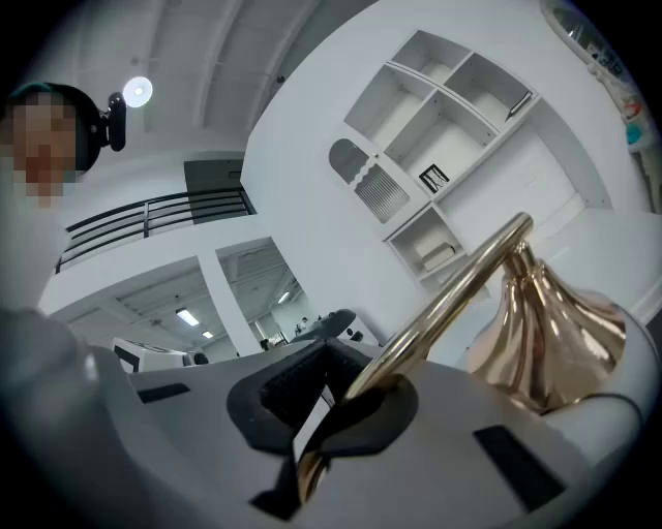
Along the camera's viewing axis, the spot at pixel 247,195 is 236 centimetres out.
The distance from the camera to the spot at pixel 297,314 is 534 centimetres.
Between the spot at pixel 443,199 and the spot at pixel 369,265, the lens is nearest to the spot at pixel 443,199.
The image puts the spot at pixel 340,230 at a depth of 129 centimetres.
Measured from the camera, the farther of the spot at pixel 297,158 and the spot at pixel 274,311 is the spot at pixel 274,311.
